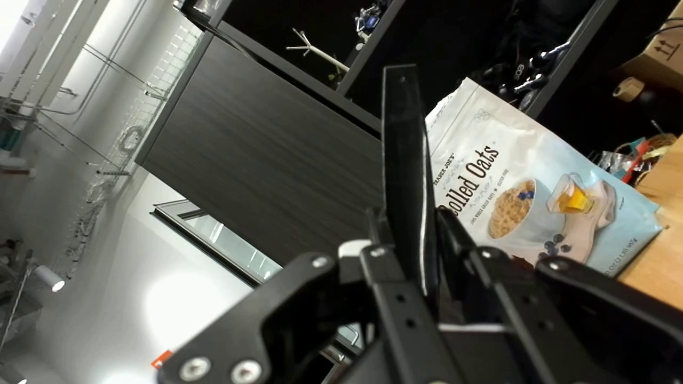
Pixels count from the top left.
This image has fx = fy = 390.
nearest pick (the spot at (604, 237), the spot at (188, 330)):
the spot at (604, 237)
nearer of the spot at (40, 229) and the spot at (321, 294):
the spot at (321, 294)
distance to the spot at (54, 25) minus distance to the spot at (175, 102):
1.55 meters
sensor-to-spot at (65, 31) distance:
2.68 meters
dist the spot at (65, 31) to the spot at (321, 294):
3.38 meters
the spot at (604, 237)–the spot at (175, 102) distance:
0.97 meters
